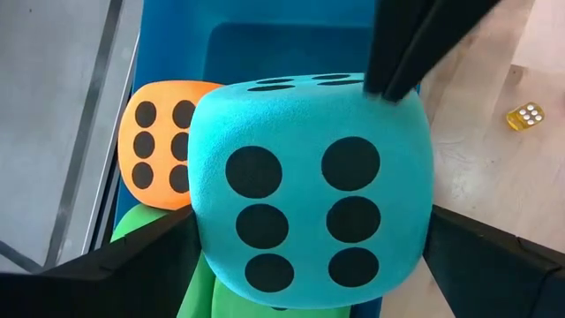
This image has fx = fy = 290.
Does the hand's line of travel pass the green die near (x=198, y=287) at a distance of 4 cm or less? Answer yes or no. No
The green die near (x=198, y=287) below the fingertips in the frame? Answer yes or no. Yes
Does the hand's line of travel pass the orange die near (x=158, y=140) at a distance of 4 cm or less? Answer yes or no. No
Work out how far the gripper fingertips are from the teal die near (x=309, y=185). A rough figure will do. About 3 cm
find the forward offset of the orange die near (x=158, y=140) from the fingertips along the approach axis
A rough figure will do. About 7 cm
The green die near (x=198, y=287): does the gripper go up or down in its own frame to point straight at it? Down
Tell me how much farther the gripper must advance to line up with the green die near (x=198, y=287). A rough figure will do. About 3 cm
